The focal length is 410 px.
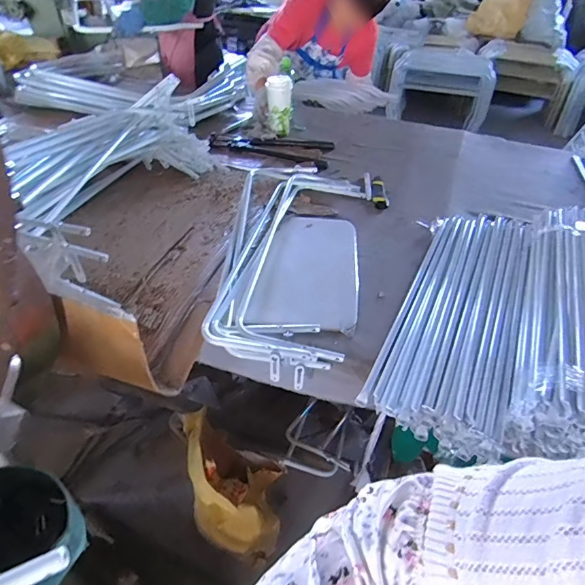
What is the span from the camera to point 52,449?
4.485ft

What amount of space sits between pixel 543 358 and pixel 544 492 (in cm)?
53.8

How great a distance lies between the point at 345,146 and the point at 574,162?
0.79 metres

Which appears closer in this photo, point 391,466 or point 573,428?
point 573,428

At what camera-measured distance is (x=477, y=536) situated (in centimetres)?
19.9

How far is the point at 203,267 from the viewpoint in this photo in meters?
0.89

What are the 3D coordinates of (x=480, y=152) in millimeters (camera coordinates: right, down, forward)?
(632, -472, 1381)

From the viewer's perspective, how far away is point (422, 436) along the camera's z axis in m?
0.62

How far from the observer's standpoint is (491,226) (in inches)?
39.93

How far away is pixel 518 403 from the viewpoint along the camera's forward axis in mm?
613

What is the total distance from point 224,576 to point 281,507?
0.24 m

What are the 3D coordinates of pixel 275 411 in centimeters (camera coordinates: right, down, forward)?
(-5.3, 36.4, 125.9)

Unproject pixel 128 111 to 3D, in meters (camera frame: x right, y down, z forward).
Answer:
(-0.454, -0.501, 1.135)

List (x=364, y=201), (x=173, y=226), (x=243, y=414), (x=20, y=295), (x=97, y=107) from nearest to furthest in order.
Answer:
(x=20, y=295), (x=173, y=226), (x=364, y=201), (x=243, y=414), (x=97, y=107)

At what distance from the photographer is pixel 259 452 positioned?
1091 mm

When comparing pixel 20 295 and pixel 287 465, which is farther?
pixel 287 465

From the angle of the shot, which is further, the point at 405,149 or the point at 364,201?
the point at 405,149

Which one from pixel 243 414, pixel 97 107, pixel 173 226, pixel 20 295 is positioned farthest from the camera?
pixel 97 107

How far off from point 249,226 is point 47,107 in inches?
44.79

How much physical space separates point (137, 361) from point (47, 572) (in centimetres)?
34.6

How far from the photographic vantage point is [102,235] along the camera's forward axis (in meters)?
0.99

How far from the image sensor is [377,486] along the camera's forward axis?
0.28 metres

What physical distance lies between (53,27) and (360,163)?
1988 mm
